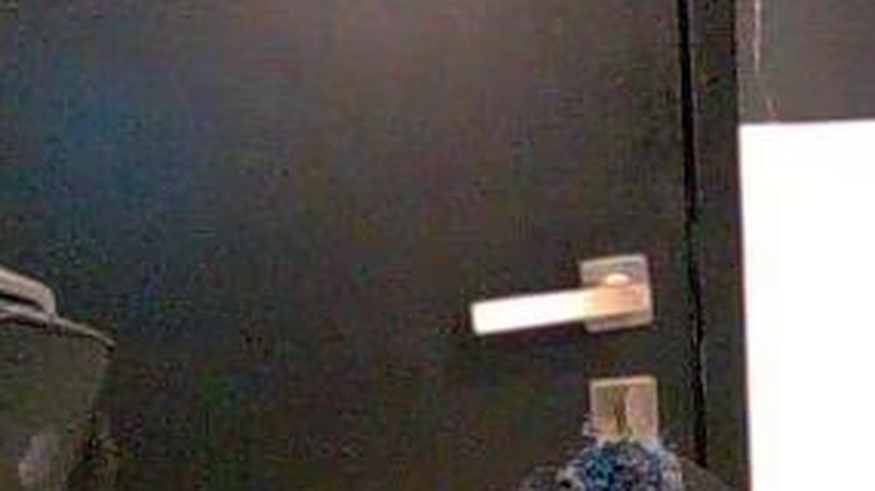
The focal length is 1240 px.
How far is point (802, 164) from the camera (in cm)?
92.0
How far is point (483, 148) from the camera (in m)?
0.873
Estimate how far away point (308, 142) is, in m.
0.857
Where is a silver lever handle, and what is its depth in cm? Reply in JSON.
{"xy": [612, 302], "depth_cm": 88.5}
